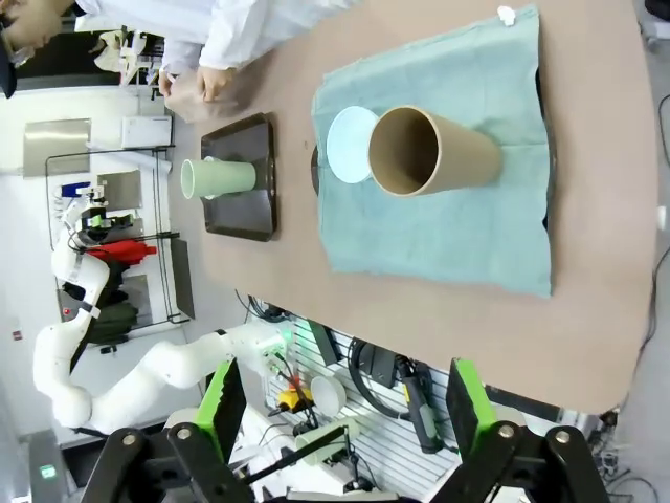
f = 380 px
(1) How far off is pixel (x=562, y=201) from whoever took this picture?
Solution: 38 centimeters
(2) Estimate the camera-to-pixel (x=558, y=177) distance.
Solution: 37 centimeters
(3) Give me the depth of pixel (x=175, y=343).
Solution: 435 centimeters
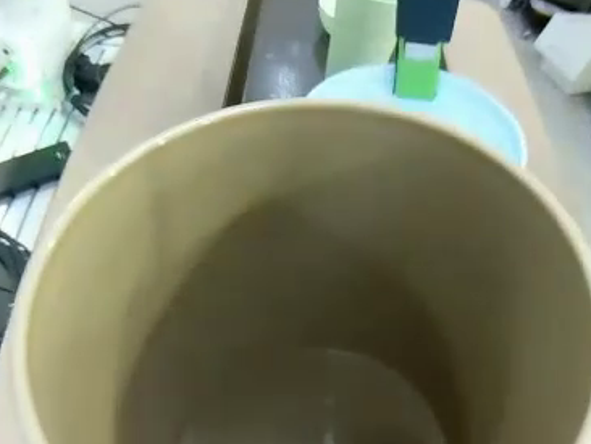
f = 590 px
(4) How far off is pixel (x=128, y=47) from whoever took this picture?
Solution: 74 centimeters
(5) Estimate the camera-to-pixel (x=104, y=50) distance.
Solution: 93 centimeters
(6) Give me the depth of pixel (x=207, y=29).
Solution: 79 centimeters
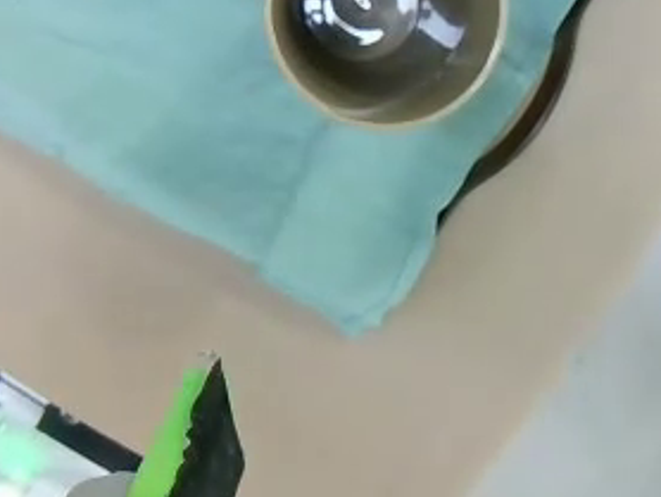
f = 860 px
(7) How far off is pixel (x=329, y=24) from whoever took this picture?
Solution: 41 centimeters
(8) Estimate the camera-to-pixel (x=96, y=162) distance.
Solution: 45 centimeters
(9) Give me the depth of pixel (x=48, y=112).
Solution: 45 centimeters
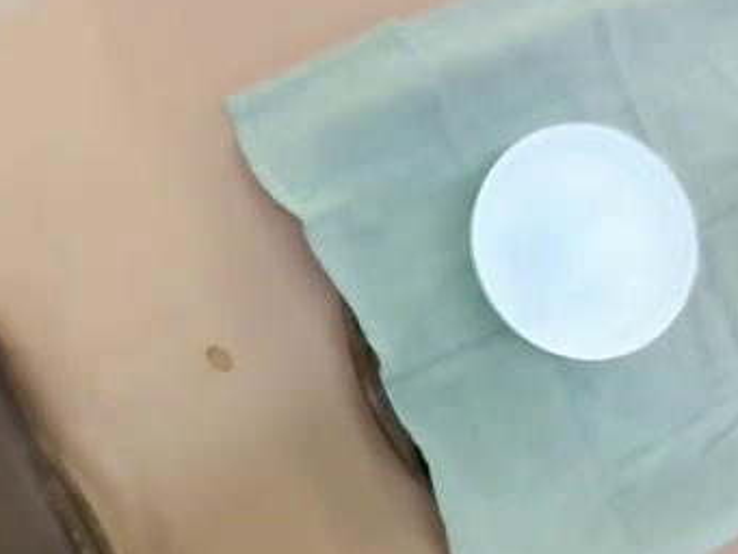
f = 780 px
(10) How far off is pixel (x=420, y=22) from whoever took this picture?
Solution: 44 centimeters
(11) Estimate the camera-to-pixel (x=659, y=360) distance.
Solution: 44 centimeters
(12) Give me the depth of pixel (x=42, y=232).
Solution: 40 centimeters
